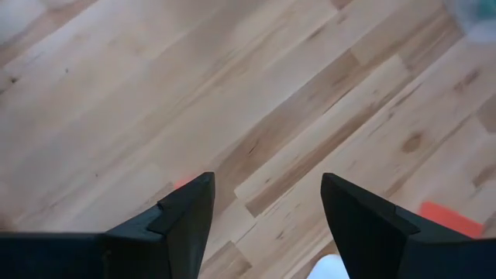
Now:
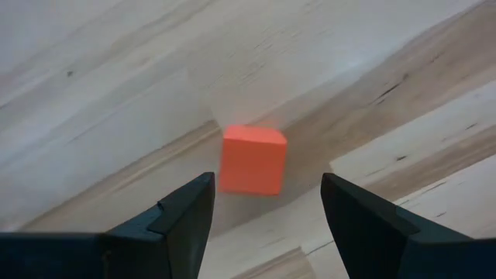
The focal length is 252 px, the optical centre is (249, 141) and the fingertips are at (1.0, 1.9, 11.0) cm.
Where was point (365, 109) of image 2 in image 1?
[243, 161]
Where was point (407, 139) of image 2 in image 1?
[267, 171]
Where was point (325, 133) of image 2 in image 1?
[226, 177]
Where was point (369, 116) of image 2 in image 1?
[245, 164]
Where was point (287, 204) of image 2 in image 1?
[218, 216]
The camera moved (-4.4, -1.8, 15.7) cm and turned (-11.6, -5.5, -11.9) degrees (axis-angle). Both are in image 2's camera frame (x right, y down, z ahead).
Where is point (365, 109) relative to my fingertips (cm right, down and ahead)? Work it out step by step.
In image 1: (243, 161)
Lens distortion: small
Without the rotation = (243, 161) rotated by (11.6, 5.5, 11.9) degrees = (268, 111)
Disparity in x = 268 - 365 = -97 px
Pixels from centre = 268 - 249 = 19 px
Depth = (focal length × move right - pixels from centre × move ahead) / disparity = (252 × (-4.4) - 19 × 15.7) / (-97) = (-1108.8 - 298.3) / (-97) = -1407.1 / (-97) = 14.5 cm
Right of the camera = (x - centre x) × depth / focal length = (365 - 249) × 14.5 / 252 = 6.7 cm
Down from the camera = (y - centre y) × depth / focal length = (109 - 141) × 14.5 / 252 = -1.8 cm
From the fingertips = (right, down, depth) - fingertips = (6.7, -1.8, 14.5) - (1.0, 1.9, 11.0) = (5.7, -3.7, 3.5) cm
Is that point where the fingertips would close? no
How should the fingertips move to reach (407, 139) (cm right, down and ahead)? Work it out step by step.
In image 1: (267, 171)
Lens distortion: small
Without the rotation = (267, 171) rotated by (11.6, 5.5, 11.9) degrees = (290, 126)
Disparity in x = 290 - 407 = -117 px
Pixels from centre = 290 - 249 = 41 px
Depth = (focal length × move right - pixels from centre × move ahead) / disparity = (252 × (-4.4) - 41 × 15.7) / (-117) = (-1108.8 - 643.7) / (-117) = -1752.5 / (-117) = 15.0 cm
Right of the camera = (x - centre x) × depth / focal length = (407 - 249) × 15.0 / 252 = 9.4 cm
Down from the camera = (y - centre y) × depth / focal length = (139 - 141) × 15.0 / 252 = -0.1 cm
From the fingertips = (right, down, depth) - fingertips = (9.4, -0.1, 15.0) - (1.0, 1.9, 11.0) = (8.4, -2.0, 4.0) cm
Is that point where the fingertips would close? no
